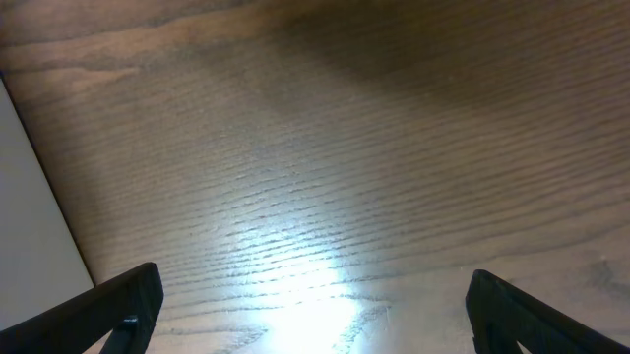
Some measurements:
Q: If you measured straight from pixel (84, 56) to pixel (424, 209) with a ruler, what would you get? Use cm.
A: 22.0 centimetres
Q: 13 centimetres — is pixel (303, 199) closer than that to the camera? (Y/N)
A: N
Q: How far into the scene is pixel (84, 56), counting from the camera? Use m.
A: 0.184 metres
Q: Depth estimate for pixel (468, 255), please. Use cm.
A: 19.7 centimetres
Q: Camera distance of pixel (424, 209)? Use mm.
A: 193 millimetres
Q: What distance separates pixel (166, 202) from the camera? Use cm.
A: 20.0 centimetres
